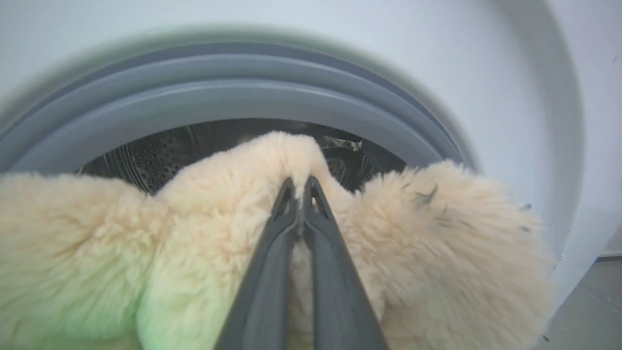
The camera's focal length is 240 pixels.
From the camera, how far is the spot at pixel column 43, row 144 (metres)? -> 0.093 metres
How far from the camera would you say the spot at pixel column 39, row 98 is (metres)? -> 0.086 metres
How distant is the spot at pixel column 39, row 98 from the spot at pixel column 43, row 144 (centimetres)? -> 1.9 centimetres
